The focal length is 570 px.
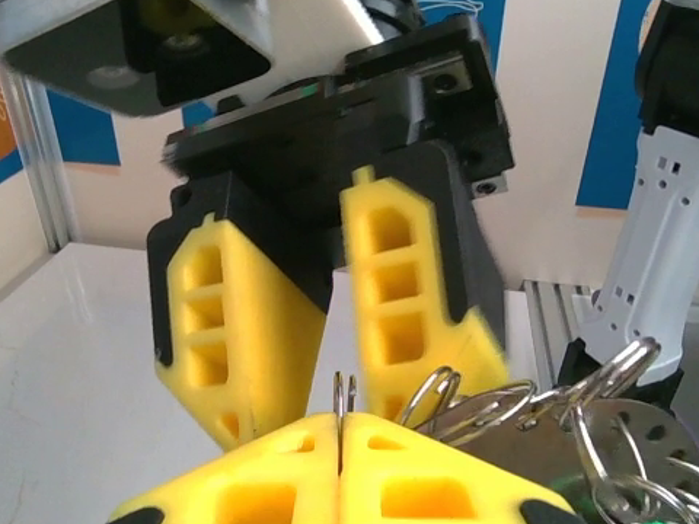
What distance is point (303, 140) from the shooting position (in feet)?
0.472

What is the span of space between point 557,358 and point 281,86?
61.9 cm

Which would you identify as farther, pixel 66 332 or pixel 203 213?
pixel 66 332

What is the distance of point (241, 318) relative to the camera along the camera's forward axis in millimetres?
136

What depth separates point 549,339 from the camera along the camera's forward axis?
2.352 ft

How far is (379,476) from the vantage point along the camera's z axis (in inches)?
2.85

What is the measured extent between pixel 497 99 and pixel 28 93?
83.2 cm

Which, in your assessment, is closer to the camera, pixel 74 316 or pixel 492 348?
pixel 492 348

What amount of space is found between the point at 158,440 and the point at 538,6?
62.0 centimetres

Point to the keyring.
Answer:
[344, 392]

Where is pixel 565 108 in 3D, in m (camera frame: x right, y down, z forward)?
(0.261, -0.186, 0.687)

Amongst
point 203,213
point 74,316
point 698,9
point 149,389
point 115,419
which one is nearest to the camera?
point 203,213

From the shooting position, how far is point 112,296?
0.780 m

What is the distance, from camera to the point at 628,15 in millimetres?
621

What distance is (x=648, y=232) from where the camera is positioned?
1.362 ft

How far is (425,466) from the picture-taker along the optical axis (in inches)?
2.94

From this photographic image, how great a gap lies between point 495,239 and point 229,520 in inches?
29.95

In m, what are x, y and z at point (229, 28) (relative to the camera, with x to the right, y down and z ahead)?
(-0.022, -0.043, 0.101)
